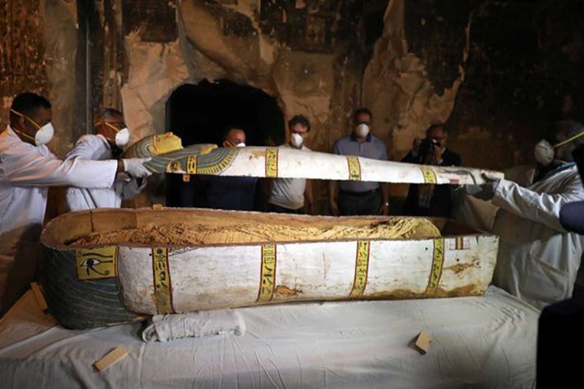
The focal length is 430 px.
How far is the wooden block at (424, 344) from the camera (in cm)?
232.8
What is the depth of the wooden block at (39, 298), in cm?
263.5
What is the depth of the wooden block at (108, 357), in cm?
204.3
